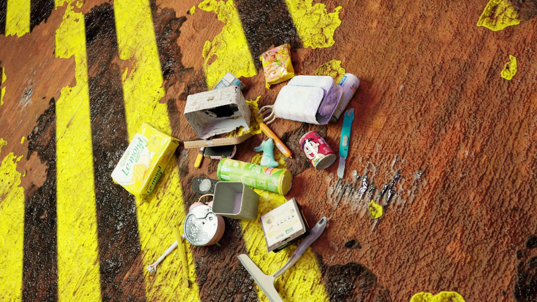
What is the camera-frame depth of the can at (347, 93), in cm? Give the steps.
Opposite edges: (357, 77), (330, 121)
Actual size parallel to the image plane ≈ 14.5 cm
Apparent size = √((357 − 330)² + (121 − 77)²) = 52 px
Focal length ≈ 380 px
Distance from the camera = focal length × actual size / apparent size = 380 × 14.5 / 52 = 106.0 cm
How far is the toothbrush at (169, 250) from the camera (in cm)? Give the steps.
Opposite edges: (149, 271), (184, 236)
Actual size parallel to the image plane ≈ 15.1 cm
Apparent size = √((184 − 149)² + (271 − 236)²) = 49 px
Distance from the camera = focal length × actual size / apparent size = 380 × 15.1 / 49 = 117.1 cm
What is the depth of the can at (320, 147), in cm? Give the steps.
Opposite edges: (305, 133), (328, 166)
Actual size parallel to the image plane ≈ 11.0 cm
Apparent size = √((328 − 305)² + (166 − 133)²) = 40 px
Distance from the camera = focal length × actual size / apparent size = 380 × 11.0 / 40 = 104.5 cm
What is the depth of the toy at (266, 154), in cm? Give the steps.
Opposite edges: (269, 138), (276, 166)
Actual size parallel to the image plane ≈ 8.7 cm
Apparent size = √((276 − 269)² + (166 − 138)²) = 29 px
Distance from the camera = focal length × actual size / apparent size = 380 × 8.7 / 29 = 114.0 cm
